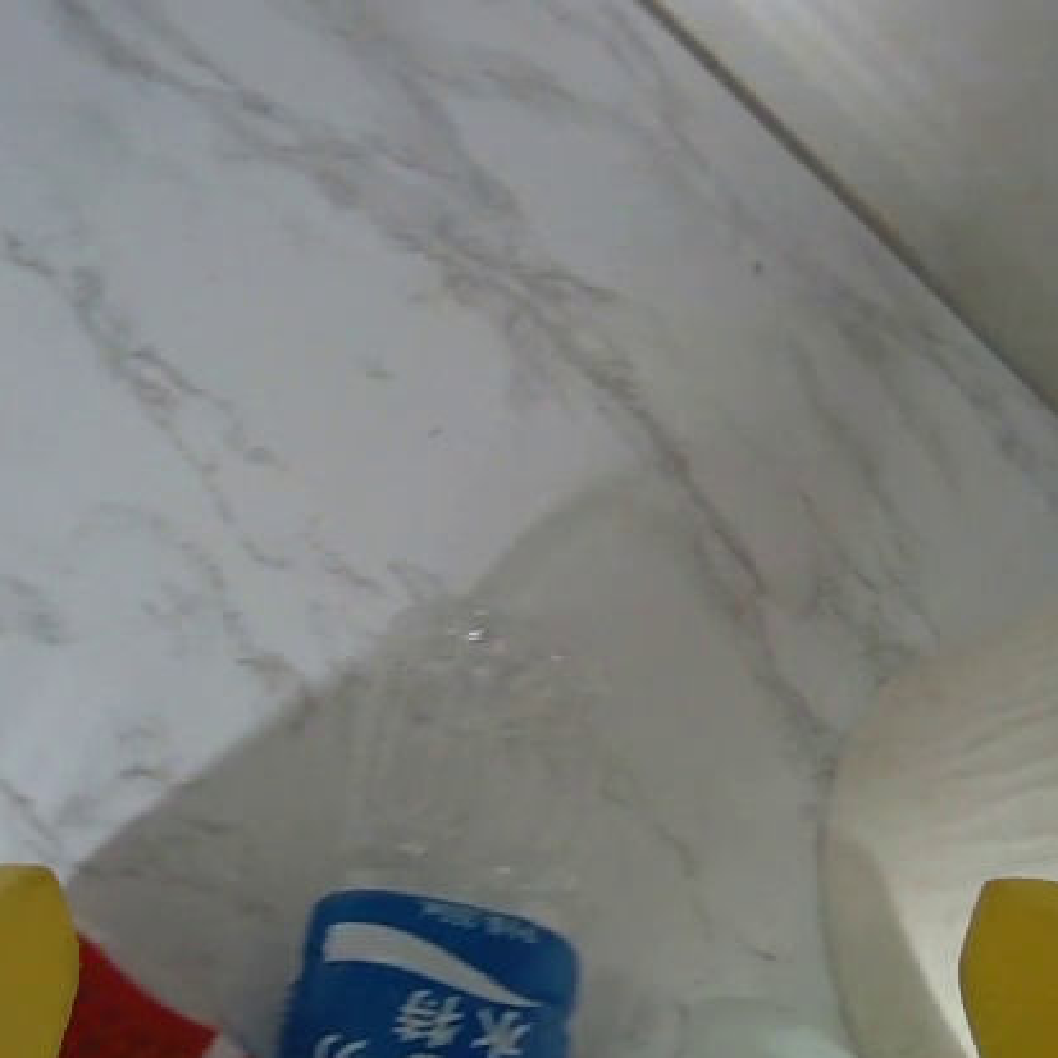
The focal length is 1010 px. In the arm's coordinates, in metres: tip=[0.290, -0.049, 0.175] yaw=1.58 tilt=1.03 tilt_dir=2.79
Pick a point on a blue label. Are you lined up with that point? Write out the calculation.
Blue label: pixel (434, 1005)
Where the gripper would land if lowered vertically: (150, 995)
Offset right in the picture ≈ 0.042 m
Offset up in the picture ≈ -0.002 m
Picture right, in the arm's axes = (cos(yaw), sin(yaw)) = (cos(1.58), sin(1.58)) = (-0.009, 1.000)
Picture up, in the arm's axes = (-sin(yaw), cos(yaw)) = (-1.000, -0.009)
Move = offset right × picture right + offset up × picture up = 0.042 × (-0.009, 1.000) + (-0.002) × (-1.000, -0.009) = (0.002, 0.042) m
Target = tip + move = (0.290, -0.049) + (0.002, 0.042) = (0.292, -0.007) m
Distance to move = √(0.002² + 0.042²) = 0.042 m
Lined up (within 0.02 m)? 0.042 ≥ 0.02, so no
